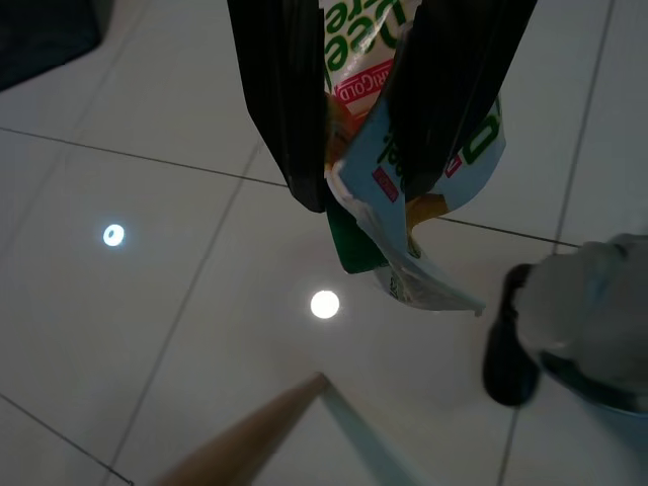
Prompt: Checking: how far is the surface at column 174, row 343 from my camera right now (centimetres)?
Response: 69.1

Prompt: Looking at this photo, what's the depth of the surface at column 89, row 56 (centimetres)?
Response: 97.5

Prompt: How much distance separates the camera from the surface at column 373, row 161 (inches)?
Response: 3.1

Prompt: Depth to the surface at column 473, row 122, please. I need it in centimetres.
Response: 7.2

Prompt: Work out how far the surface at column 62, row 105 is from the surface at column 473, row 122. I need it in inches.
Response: 44.4

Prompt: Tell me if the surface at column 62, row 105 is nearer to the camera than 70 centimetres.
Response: no

